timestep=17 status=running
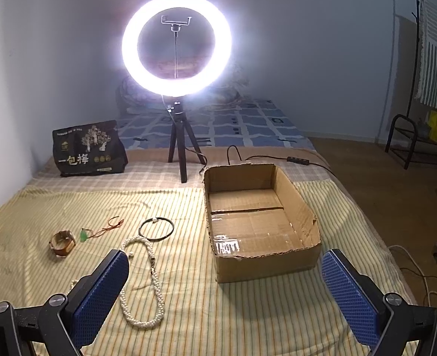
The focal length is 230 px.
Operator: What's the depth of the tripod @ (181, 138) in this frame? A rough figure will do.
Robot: Relative to the camera, the tripod @ (181, 138) sits at a depth of 23 inches.
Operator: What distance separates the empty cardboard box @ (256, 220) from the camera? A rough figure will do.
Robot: The distance between the lens and the empty cardboard box @ (256, 220) is 17 inches.
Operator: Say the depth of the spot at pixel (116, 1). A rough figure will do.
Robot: Measured from the camera, the spot at pixel (116, 1) is 39 inches away.
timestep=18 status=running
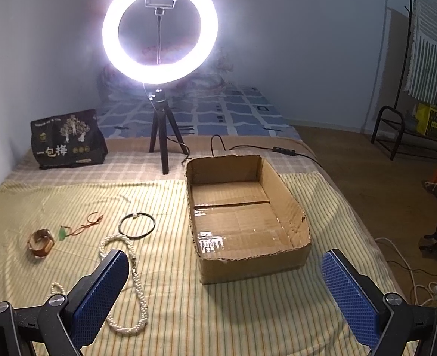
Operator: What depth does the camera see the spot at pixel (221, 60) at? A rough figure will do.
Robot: From where the picture was taken, the spot at pixel (221, 60) is about 45 inches away.
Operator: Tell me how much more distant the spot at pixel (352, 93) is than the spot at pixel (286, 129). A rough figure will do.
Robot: With the spot at pixel (286, 129) set to zero depth, the spot at pixel (352, 93) sits at 33 inches.
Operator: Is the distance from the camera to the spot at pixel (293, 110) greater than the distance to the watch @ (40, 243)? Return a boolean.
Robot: True
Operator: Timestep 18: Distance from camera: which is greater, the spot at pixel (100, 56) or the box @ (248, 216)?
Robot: Of the spot at pixel (100, 56) and the box @ (248, 216), the one farther from the camera is the spot at pixel (100, 56).
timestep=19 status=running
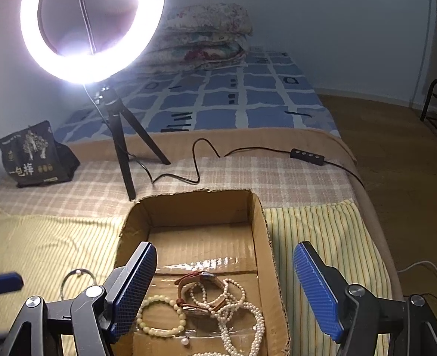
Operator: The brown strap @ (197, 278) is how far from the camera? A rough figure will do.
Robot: In camera coordinates, the brown strap @ (197, 278) has a depth of 10 inches.
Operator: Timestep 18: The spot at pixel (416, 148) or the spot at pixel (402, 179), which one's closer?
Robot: Looking at the spot at pixel (402, 179) and the spot at pixel (416, 148), the camera sits closer to the spot at pixel (402, 179).
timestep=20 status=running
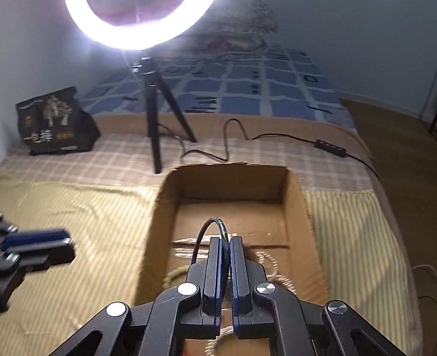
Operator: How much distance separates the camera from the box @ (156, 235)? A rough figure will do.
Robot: The range from the camera to the box @ (156, 235) is 10 inches.
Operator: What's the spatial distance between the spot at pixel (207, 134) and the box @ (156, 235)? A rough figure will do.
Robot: The distance from the spot at pixel (207, 134) to the box @ (156, 235) is 11 inches.
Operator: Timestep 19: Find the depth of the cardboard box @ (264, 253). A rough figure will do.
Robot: The distance from the camera to the cardboard box @ (264, 253) comes out to 10 inches.
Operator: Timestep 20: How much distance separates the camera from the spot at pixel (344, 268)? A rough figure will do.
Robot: From where the picture was taken, the spot at pixel (344, 268) is about 10 inches away.
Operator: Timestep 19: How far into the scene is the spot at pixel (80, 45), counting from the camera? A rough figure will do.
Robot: The spot at pixel (80, 45) is at a depth of 10 inches.
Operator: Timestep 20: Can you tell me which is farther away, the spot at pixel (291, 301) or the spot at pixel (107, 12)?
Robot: Comparing how far the spot at pixel (291, 301) and the spot at pixel (107, 12) are from the camera, the farther is the spot at pixel (107, 12).
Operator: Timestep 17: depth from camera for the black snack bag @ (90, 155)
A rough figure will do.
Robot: The black snack bag @ (90, 155) has a depth from the camera of 24 inches.
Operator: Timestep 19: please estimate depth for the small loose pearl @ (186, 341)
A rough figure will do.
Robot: The distance from the camera to the small loose pearl @ (186, 341) comes out to 8 inches.
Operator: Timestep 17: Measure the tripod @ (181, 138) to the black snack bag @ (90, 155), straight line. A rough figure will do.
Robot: The vector from the tripod @ (181, 138) to the black snack bag @ (90, 155) has a length of 11 inches.
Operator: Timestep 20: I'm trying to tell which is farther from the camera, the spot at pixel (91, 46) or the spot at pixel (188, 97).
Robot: Of the spot at pixel (91, 46) and the spot at pixel (188, 97), the more distant from the viewpoint is the spot at pixel (91, 46).
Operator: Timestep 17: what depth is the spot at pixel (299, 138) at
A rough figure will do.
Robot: The spot at pixel (299, 138) has a depth from the camera of 37 inches.
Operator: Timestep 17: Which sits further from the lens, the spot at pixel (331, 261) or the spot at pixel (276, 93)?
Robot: Comparing the spot at pixel (276, 93) with the spot at pixel (331, 261), the object at greater depth is the spot at pixel (276, 93).
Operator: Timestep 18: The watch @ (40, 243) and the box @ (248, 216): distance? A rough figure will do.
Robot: The distance separating the watch @ (40, 243) and the box @ (248, 216) is roughly 16 inches.
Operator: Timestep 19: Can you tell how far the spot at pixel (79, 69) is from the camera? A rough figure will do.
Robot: The spot at pixel (79, 69) appears at a camera distance of 11 inches.
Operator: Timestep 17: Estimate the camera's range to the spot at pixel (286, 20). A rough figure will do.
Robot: Along the camera's viewing axis, the spot at pixel (286, 20) is 55 inches out.
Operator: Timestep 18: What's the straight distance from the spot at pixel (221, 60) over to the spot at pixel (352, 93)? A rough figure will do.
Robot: The vector from the spot at pixel (221, 60) to the spot at pixel (352, 93) has a length of 52 inches.
